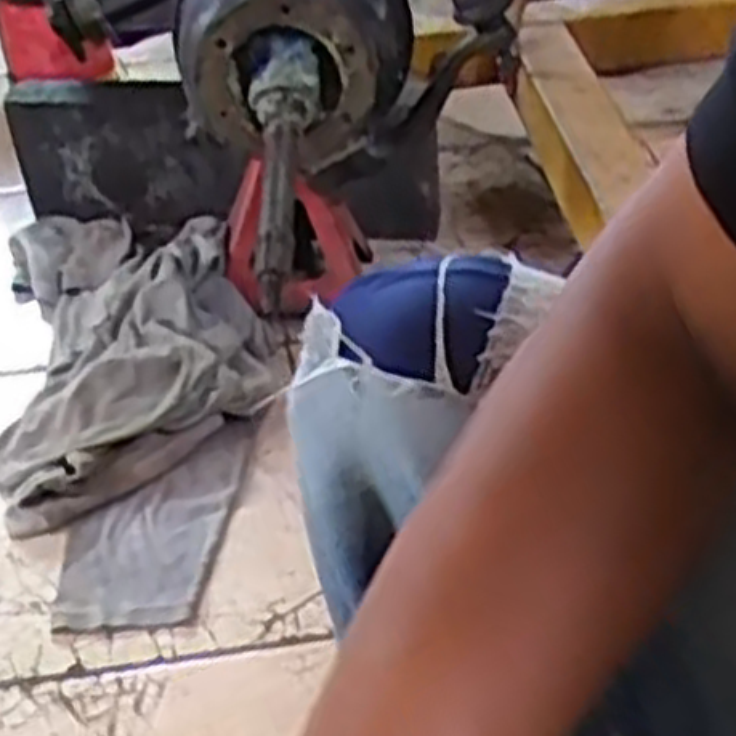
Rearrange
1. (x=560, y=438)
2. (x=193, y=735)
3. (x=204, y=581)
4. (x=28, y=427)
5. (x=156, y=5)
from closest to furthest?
(x=560, y=438)
(x=193, y=735)
(x=204, y=581)
(x=28, y=427)
(x=156, y=5)

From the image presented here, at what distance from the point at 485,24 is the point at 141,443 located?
42.8cm

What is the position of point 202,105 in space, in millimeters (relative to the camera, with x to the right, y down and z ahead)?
(-119, -189, 887)

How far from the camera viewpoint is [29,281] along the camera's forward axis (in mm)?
1237

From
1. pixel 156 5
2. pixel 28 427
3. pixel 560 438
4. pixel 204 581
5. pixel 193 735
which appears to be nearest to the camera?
pixel 560 438

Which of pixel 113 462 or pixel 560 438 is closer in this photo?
pixel 560 438

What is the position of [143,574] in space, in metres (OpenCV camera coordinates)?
(-0.172, 0.159, 0.919)

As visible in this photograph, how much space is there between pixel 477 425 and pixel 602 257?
0.199ft

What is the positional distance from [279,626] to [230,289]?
36.6 centimetres

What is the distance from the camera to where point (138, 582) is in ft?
2.993

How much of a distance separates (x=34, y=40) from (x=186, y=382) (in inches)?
22.65

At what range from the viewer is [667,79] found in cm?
147.3

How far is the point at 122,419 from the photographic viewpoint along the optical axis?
1006 mm

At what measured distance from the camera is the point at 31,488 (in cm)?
96.9

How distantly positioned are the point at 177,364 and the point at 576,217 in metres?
0.371

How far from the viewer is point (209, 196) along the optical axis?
1.261 metres

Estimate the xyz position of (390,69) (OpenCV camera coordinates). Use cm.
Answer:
(1.6, -21.7, 89.9)

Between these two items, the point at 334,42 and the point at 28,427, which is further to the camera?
the point at 28,427

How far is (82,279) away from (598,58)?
564 millimetres

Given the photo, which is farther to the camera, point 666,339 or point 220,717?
point 220,717

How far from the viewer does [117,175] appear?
1.285 meters

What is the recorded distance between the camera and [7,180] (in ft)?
4.920

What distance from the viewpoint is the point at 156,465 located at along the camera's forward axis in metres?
0.997
